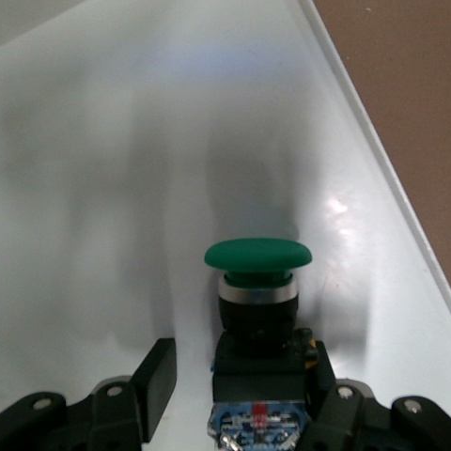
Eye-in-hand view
The span of the green cap at <253, 262> along its longest direction is 1.4 in.
